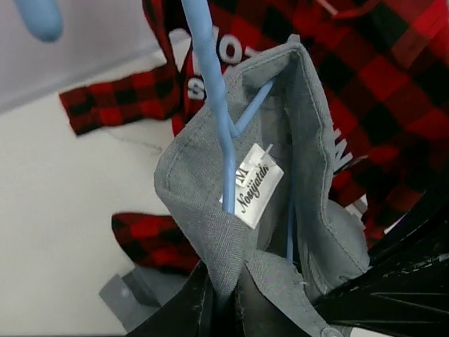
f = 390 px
plaid shirt position in the image: 375,69
the label at 250,191 left or right of hand: right
